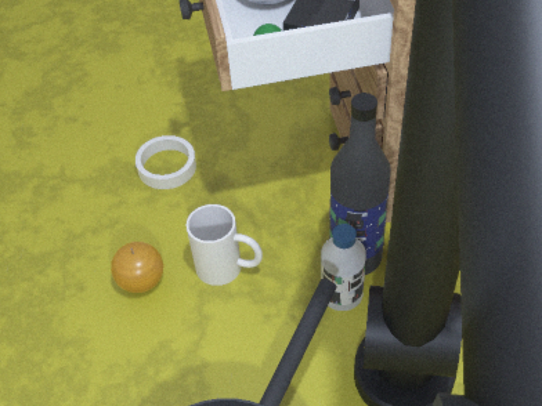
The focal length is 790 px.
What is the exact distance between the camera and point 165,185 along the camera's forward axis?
122.7cm

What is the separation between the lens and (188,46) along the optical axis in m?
1.450

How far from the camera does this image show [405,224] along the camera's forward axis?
2.338ft

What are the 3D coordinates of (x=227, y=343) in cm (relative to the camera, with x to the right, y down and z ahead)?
(-5.8, 18.7, 105.6)

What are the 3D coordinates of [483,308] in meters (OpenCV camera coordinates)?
(0.089, 0.044, 0.329)

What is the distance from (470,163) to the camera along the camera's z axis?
0.348 metres

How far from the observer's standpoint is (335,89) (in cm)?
112.4

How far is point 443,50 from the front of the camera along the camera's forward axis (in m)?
0.541

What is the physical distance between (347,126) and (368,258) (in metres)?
0.224

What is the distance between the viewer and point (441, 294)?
2.595 ft

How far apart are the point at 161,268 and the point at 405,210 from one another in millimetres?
484

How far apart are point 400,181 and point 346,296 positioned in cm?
39.2

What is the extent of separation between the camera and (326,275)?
1029 millimetres

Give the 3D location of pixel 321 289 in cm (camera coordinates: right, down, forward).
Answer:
(6.0, 10.2, 93.3)

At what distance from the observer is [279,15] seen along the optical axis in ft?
3.329
